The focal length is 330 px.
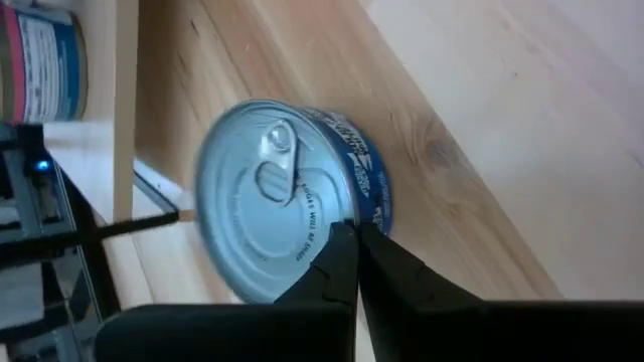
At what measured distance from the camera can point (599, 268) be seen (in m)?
0.084

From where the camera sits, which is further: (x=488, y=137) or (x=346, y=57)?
(x=346, y=57)

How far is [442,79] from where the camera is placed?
10.3cm

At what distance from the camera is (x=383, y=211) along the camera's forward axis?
0.115 m

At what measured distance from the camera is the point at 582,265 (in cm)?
8.6

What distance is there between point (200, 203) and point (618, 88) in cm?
15.1

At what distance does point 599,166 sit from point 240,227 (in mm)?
123

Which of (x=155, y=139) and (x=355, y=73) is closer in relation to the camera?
(x=355, y=73)

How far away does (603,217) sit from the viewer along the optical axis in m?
0.082

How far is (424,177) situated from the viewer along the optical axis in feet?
0.362

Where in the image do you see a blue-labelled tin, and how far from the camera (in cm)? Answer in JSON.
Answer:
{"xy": [268, 201], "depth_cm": 13.0}

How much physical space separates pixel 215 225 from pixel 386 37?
10.6 centimetres

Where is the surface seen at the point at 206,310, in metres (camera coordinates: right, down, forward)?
(-0.013, 0.014, 0.035)

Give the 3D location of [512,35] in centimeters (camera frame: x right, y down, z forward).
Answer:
(5.2, -4.1, 8.9)

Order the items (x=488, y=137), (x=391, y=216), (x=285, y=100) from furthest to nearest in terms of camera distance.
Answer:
(x=285, y=100) > (x=391, y=216) > (x=488, y=137)

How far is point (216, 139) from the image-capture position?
13.9cm

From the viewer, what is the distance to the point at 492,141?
96mm
